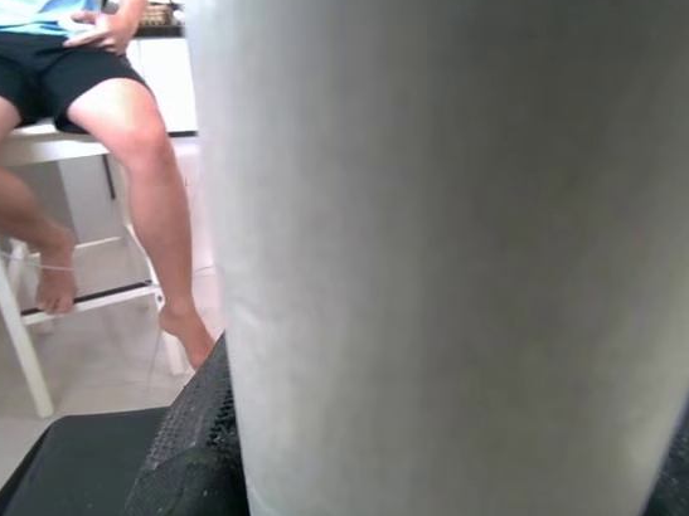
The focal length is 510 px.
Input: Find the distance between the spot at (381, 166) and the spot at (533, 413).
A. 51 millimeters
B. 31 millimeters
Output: B
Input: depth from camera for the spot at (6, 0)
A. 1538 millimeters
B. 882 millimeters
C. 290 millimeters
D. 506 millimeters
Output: B
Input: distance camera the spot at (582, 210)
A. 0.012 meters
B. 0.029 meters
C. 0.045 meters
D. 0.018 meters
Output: C
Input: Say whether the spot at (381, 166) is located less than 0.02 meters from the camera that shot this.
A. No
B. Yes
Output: A
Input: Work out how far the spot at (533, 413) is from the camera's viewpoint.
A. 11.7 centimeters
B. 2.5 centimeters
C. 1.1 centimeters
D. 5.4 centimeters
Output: D
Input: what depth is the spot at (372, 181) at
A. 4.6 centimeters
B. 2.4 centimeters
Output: A
